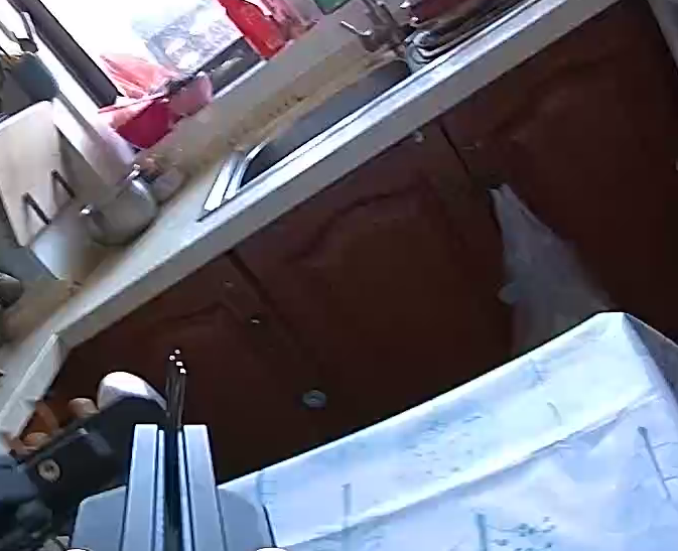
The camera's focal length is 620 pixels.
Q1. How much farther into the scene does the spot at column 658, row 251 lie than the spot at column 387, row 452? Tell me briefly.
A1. The spot at column 658, row 251 is 44.4 centimetres farther back.

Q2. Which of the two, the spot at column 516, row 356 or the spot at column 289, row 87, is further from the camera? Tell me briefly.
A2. The spot at column 289, row 87 is more distant.

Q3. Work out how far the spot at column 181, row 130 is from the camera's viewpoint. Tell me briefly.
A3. Close to 137.2 centimetres.

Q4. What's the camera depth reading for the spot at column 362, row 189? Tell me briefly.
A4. Roughly 87.6 centimetres from the viewpoint.

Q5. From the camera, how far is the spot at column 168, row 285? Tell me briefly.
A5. Depth: 93.7 centimetres.

